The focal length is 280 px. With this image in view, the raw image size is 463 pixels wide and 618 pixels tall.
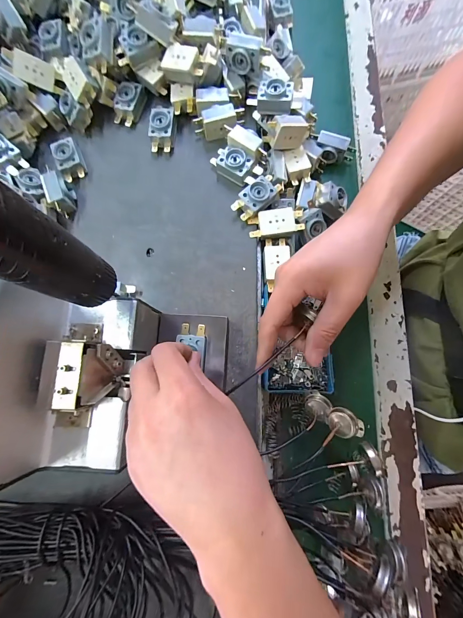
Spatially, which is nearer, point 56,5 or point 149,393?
point 149,393

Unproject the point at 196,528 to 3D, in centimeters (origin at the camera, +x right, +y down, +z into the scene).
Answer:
(-1.9, 12.1, 15.6)

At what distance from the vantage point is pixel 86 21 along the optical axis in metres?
0.295

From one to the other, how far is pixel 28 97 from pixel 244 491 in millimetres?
450

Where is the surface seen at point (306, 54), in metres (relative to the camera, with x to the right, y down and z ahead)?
(0.105, -0.356, 0.394)

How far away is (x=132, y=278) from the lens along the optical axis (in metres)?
0.310

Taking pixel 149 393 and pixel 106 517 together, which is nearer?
pixel 149 393

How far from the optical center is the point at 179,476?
0.523ft

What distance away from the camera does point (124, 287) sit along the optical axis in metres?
0.298

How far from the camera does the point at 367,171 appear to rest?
1.163 feet

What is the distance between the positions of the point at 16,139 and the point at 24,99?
1.85 inches

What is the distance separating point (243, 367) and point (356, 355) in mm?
132

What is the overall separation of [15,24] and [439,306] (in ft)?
1.891

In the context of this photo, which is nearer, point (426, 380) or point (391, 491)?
point (391, 491)

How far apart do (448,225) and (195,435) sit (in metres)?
0.697

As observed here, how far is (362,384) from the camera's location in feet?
1.028

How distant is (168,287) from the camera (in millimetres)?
307

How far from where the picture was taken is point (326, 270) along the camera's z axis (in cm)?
20.7

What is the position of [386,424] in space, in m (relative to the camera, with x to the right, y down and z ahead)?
(0.164, 0.122, 0.297)

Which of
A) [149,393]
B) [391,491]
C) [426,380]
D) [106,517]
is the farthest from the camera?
[426,380]

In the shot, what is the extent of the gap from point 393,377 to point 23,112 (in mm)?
513

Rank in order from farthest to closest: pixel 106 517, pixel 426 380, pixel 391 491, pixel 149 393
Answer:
pixel 426 380 → pixel 391 491 → pixel 106 517 → pixel 149 393

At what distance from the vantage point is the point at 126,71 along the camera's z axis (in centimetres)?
32.7
